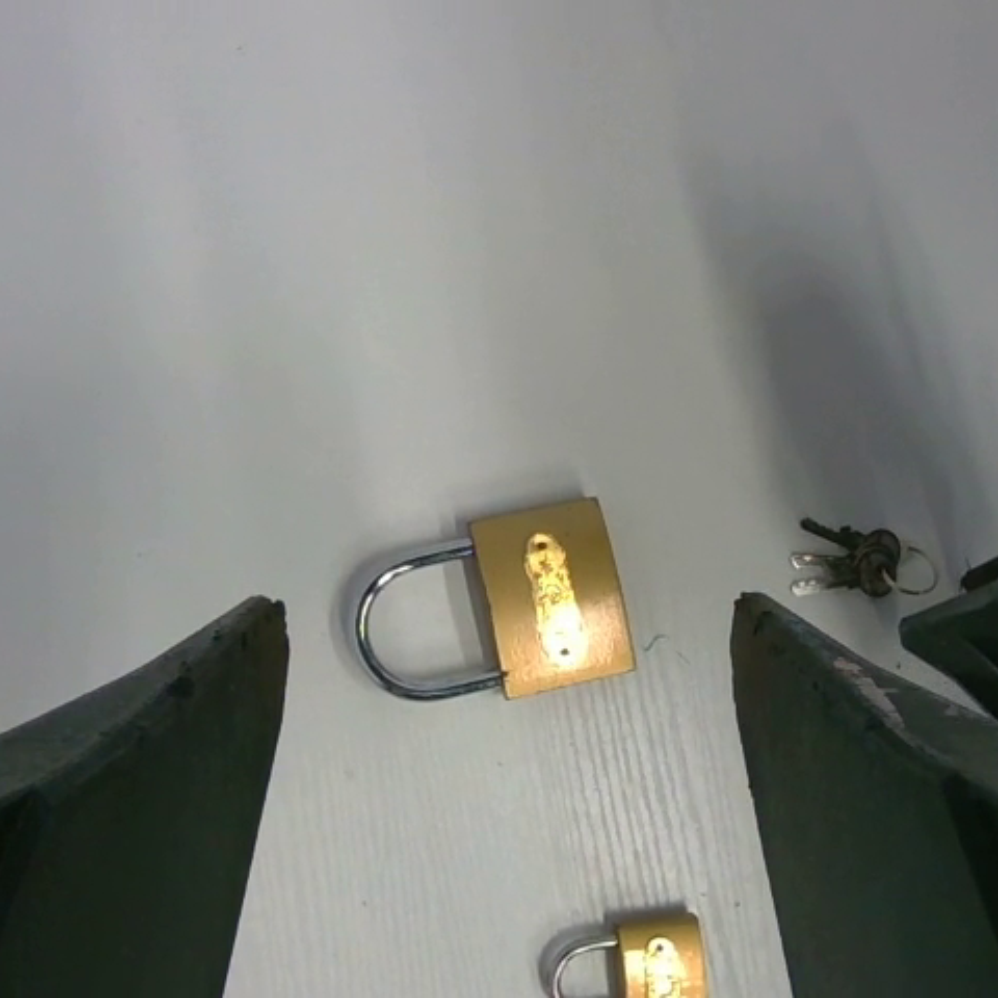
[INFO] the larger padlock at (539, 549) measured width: 0.059 meters
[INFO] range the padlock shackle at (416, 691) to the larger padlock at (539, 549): 0.069 meters
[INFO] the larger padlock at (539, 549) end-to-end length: 0.098 meters
